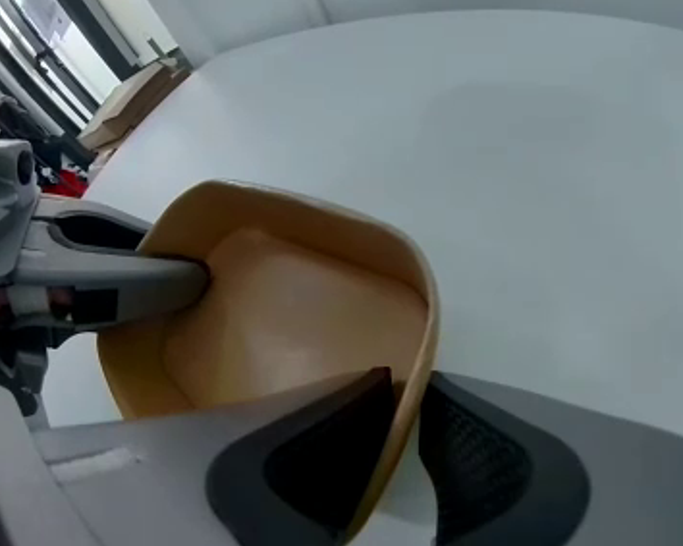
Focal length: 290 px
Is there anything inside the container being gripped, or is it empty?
It's empty

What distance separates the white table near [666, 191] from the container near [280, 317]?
About 229 mm.

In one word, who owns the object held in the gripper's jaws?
Unknown

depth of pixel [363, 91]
About 238 mm.

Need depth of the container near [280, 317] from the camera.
About 159 mm.

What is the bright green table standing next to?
The table is white, not bright green, and there are brown cardboard boxes beyond its edge.

